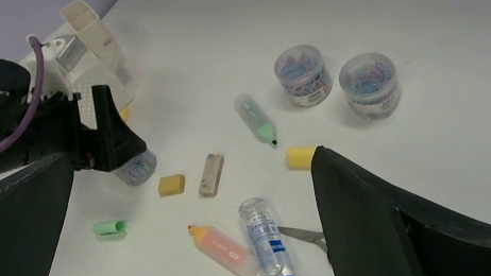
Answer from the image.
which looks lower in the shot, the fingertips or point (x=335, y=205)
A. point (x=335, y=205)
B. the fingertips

A

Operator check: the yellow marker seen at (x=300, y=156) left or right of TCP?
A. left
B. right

B

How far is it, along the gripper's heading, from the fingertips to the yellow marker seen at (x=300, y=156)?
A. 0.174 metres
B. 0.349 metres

A

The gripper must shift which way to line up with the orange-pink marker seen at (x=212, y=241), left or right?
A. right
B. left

A

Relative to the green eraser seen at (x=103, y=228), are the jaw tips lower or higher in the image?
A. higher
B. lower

A

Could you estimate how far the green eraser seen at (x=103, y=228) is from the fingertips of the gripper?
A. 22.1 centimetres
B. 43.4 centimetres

B

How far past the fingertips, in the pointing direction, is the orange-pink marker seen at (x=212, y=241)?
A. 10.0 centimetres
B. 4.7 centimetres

A

